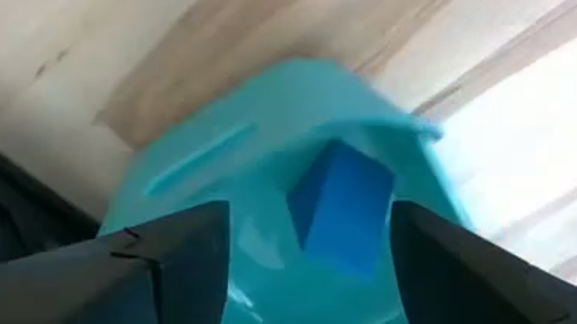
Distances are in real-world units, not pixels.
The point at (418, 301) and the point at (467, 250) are 1.6 centimeters apart.
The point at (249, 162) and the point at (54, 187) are 9.0 centimeters apart.
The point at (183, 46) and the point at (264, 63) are 2.6 centimeters apart.
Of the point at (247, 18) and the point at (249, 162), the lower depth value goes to the point at (249, 162).
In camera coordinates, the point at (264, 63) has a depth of 15.9 centimeters.
